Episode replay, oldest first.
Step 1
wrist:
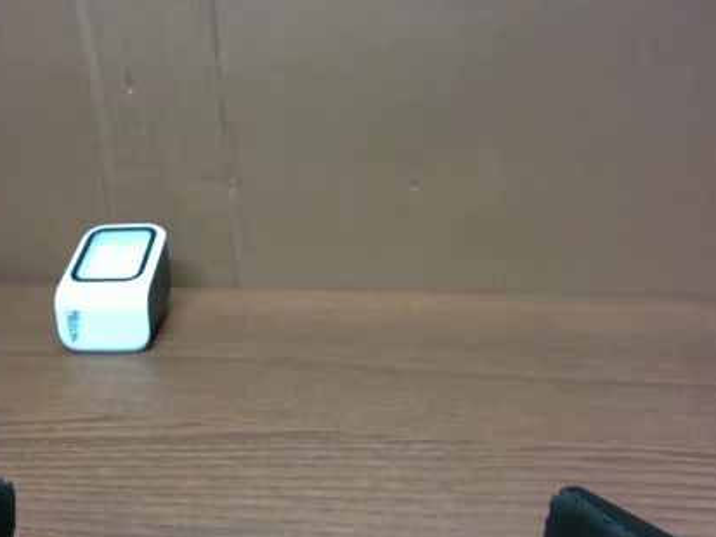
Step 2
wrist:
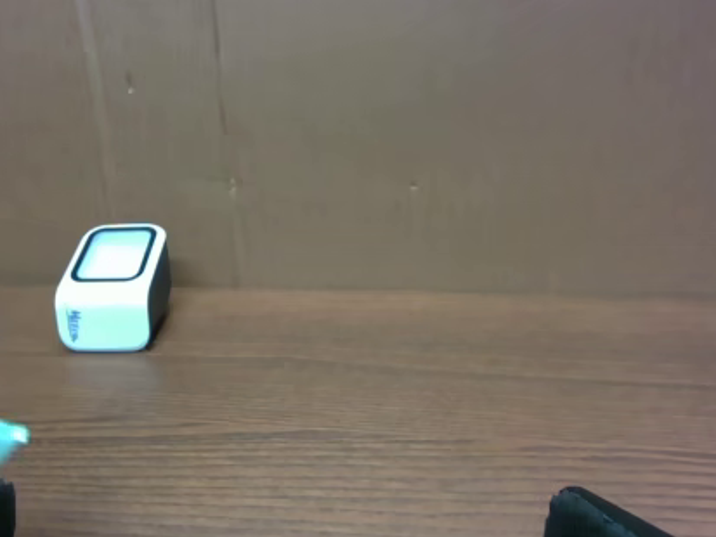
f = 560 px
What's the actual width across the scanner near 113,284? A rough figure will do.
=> about 108 millimetres
